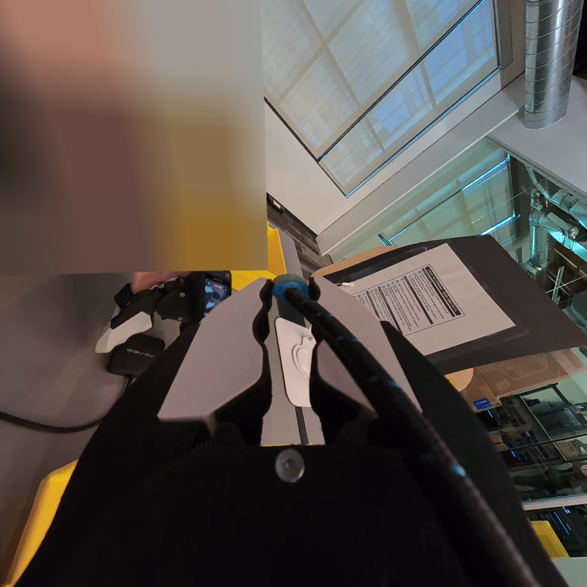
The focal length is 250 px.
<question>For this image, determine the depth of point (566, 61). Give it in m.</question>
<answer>about 2.060 meters</answer>
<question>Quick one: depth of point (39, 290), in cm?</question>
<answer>about 30.6 centimeters</answer>
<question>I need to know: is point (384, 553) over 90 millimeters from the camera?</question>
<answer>no</answer>
